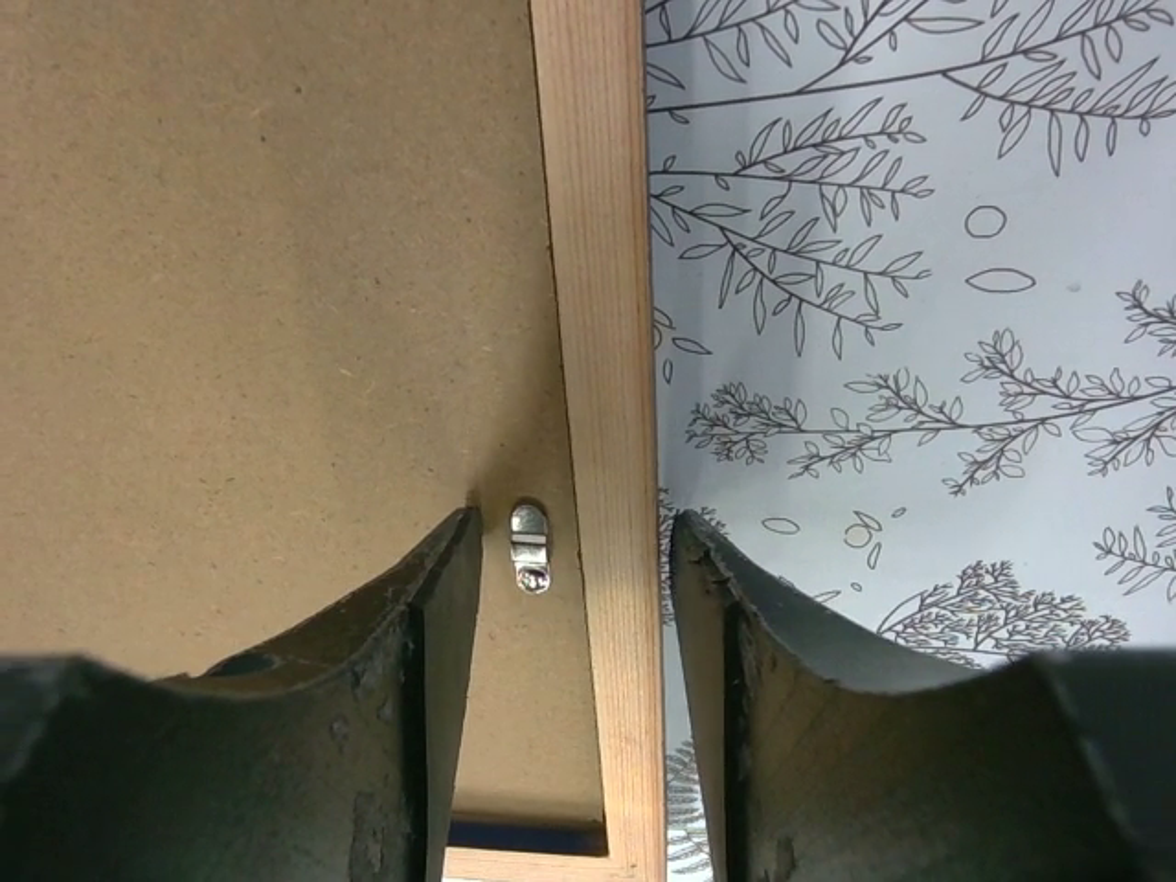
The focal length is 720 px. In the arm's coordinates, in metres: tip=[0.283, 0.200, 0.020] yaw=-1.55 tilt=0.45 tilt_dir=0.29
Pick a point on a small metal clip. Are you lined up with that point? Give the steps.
Small metal clip: at (528, 522)
Spot straight below the gripper: (574, 528)
Gap right in the picture ≈ -0.010 m
Gap up in the picture ≈ 0.000 m
Picture right, in the arm's axes = (cos(yaw), sin(yaw)) = (cos(-1.55), sin(-1.55)) = (0.021, -1.000)
Picture up, in the arm's axes = (-sin(yaw), cos(yaw)) = (1.000, 0.021)
Move = gap right · picture right + gap up · picture up = -0.010 · (0.021, -1.000) + 0.000 · (1.000, 0.021) = (0.000, 0.010) m
New position = tip + move = (0.283, 0.200) + (0.000, 0.010) = (0.283, 0.210) m
Distance to move = √(0.000² + 0.010²) = 0.010 m
Lined up (within 0.02 m)? 0.010 < 0.02, so yes
